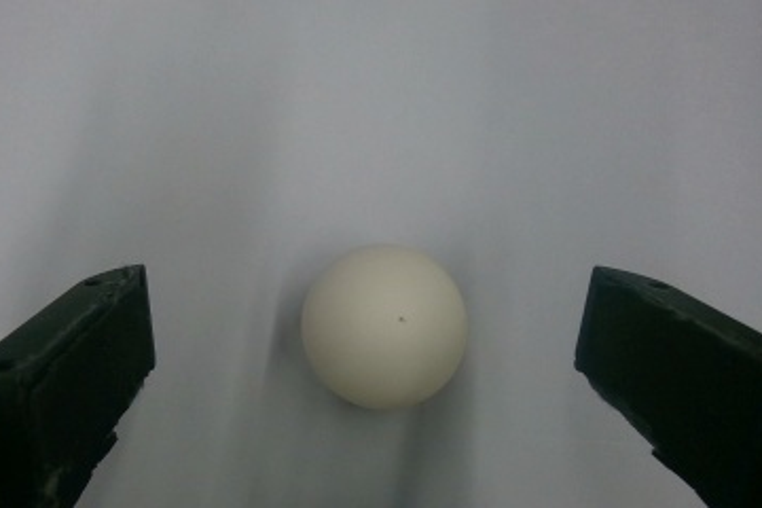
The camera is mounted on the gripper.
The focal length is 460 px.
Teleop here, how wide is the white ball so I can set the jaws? ~37 millimetres
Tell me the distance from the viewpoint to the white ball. ~93 millimetres
